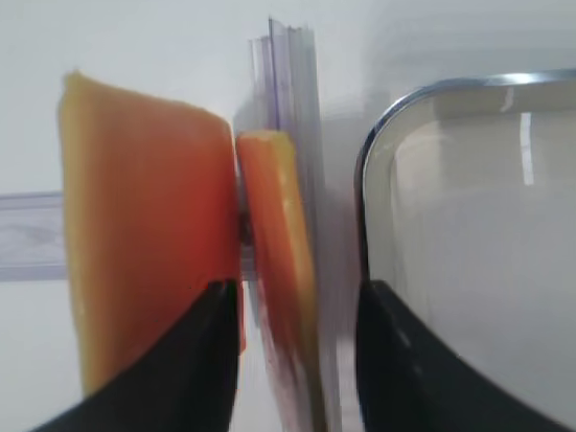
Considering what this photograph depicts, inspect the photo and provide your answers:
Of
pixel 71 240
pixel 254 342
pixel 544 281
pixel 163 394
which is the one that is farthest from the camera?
pixel 254 342

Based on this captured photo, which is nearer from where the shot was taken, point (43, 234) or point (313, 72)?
point (313, 72)

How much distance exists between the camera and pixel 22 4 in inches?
7.83

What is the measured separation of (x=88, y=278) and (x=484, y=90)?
0.420ft

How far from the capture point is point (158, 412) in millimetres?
70

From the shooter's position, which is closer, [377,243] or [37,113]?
[377,243]

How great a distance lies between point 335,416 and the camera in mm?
197

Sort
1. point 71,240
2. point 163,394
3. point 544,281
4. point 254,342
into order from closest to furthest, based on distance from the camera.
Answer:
point 163,394 → point 71,240 → point 544,281 → point 254,342

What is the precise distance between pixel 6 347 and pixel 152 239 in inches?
6.03

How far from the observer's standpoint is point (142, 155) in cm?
11.3

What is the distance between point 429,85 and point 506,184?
0.141 ft

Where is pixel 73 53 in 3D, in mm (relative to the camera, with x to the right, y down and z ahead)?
(-83, -63, 197)

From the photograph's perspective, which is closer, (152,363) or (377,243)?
(152,363)

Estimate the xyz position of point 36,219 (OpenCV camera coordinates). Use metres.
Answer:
(-0.103, 0.001, 0.213)

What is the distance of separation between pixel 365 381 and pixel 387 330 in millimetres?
23

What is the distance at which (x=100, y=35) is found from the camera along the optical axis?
19.3cm

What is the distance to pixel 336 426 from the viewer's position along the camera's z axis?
0.647ft

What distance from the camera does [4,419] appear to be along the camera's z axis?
233 mm

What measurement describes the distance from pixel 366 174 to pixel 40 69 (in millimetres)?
135

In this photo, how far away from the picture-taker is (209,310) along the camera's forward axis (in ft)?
0.330

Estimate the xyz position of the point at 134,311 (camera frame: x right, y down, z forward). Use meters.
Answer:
(-0.031, 0.019, 0.106)

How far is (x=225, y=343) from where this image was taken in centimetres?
10.5

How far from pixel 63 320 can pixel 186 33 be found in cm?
12.7
